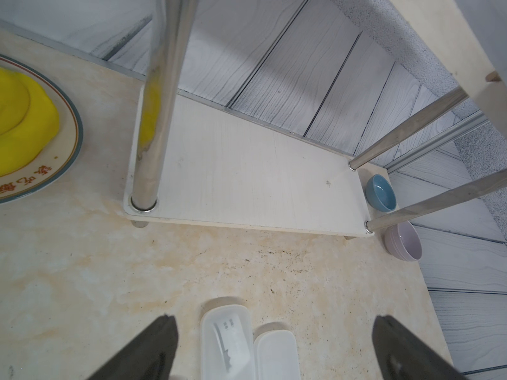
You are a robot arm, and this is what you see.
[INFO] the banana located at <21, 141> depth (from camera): 8.8 inches
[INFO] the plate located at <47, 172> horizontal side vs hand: left
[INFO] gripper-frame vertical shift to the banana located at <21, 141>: 1.6 inches up
